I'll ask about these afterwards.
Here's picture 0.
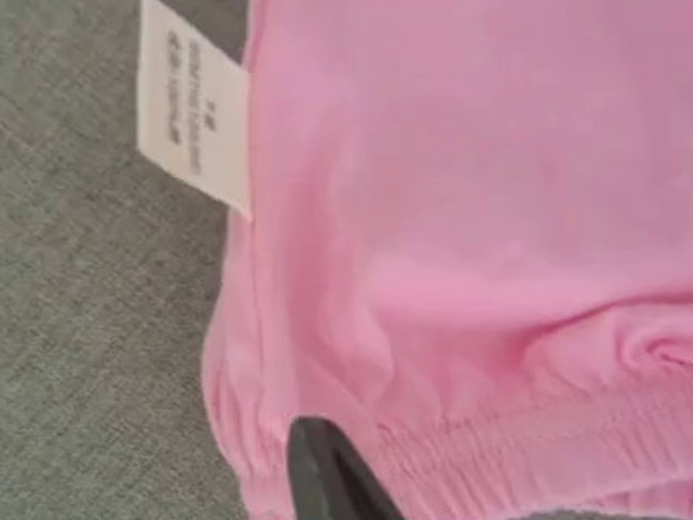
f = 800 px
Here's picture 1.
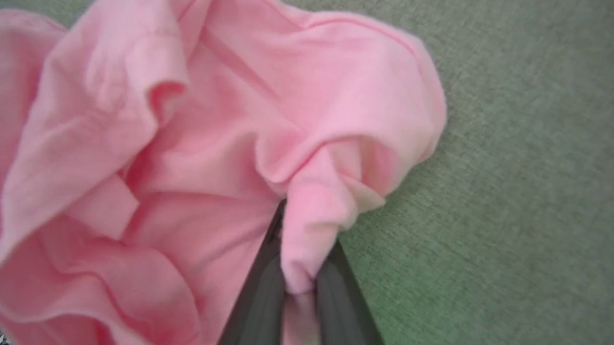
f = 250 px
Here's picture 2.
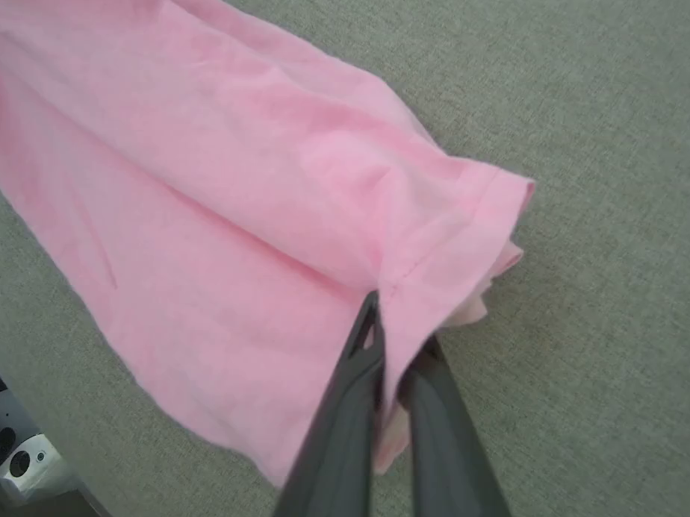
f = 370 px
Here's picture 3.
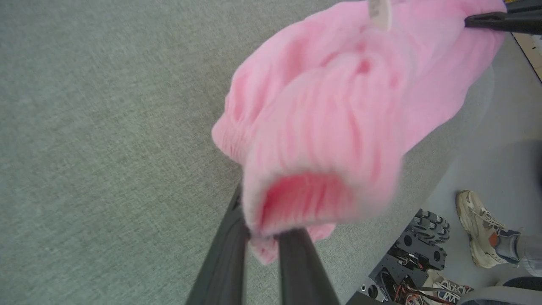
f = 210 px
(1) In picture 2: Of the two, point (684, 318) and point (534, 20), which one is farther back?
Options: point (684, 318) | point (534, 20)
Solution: point (534, 20)
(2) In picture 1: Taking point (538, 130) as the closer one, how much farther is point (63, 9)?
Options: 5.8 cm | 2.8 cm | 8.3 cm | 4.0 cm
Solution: 2.8 cm
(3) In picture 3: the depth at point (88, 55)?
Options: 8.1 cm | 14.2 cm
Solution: 14.2 cm
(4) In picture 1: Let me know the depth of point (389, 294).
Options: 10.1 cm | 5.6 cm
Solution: 10.1 cm
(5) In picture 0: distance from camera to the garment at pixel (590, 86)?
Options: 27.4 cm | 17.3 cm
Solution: 17.3 cm
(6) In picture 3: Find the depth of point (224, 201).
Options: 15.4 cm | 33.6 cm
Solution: 15.4 cm
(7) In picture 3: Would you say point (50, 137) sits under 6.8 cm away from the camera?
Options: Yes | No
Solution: No
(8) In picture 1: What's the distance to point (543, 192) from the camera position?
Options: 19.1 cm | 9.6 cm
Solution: 9.6 cm
